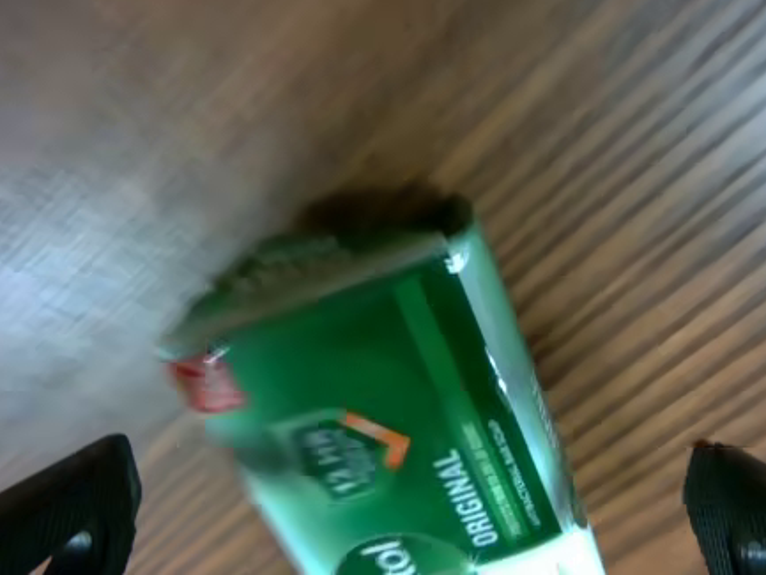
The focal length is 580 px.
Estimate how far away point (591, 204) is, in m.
0.104
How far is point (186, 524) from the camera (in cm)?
13.7
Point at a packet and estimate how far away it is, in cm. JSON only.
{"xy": [381, 416], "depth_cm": 9.2}
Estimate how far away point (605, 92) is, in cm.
9.6
